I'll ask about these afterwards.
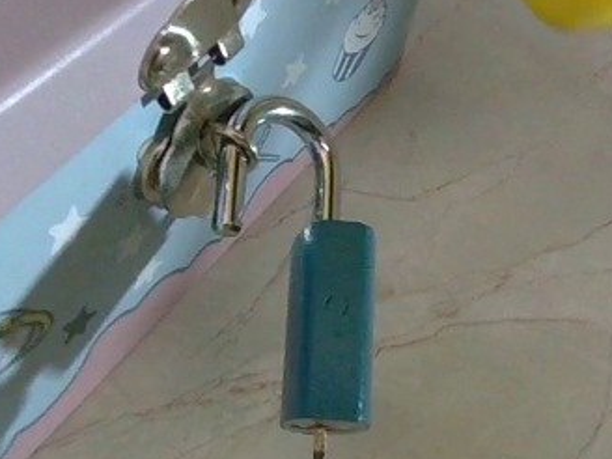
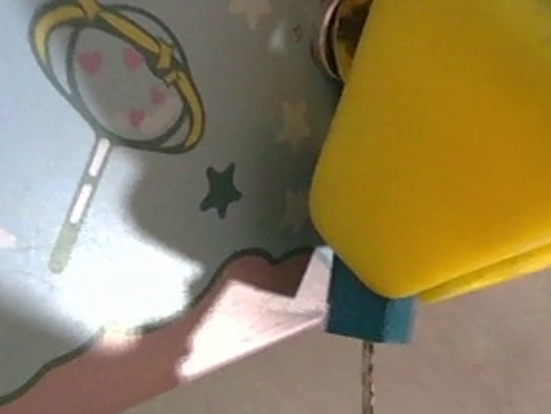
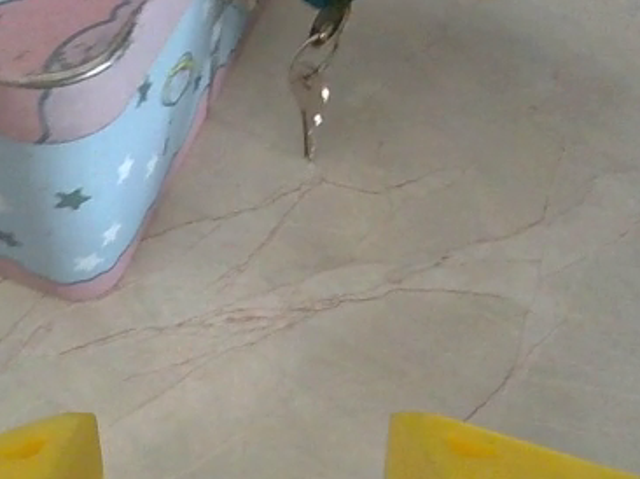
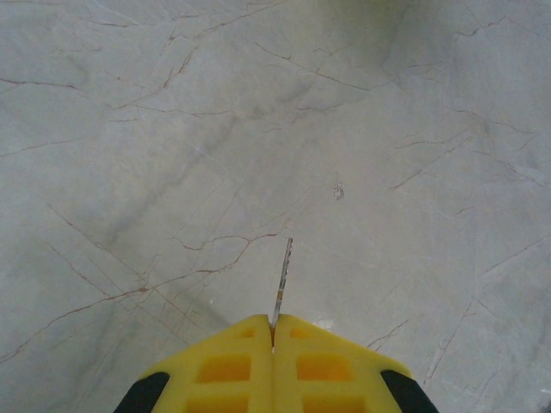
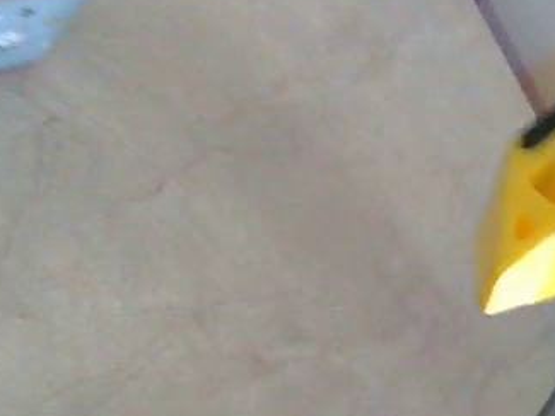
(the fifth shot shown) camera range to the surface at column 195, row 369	293mm.
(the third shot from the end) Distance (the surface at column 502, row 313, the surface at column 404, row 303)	25mm.
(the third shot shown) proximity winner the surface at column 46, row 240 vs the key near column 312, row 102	The surface at column 46, row 240.
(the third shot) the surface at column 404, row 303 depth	178mm.
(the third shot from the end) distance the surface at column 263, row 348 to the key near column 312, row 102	77mm.
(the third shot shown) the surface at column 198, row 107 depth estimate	181mm.
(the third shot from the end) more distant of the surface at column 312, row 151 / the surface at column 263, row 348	The surface at column 312, row 151.
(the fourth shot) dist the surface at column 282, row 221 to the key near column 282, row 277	22mm.
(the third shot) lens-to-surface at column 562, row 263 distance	194mm.
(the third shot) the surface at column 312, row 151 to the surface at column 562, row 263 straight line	74mm.
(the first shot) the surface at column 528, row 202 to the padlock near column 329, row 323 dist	87mm.
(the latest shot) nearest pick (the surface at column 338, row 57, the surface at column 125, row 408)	The surface at column 125, row 408.
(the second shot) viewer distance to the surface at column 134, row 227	82mm.
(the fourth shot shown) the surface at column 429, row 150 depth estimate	181mm.
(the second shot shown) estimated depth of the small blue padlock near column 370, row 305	86mm.
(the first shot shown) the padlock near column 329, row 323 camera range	91mm.
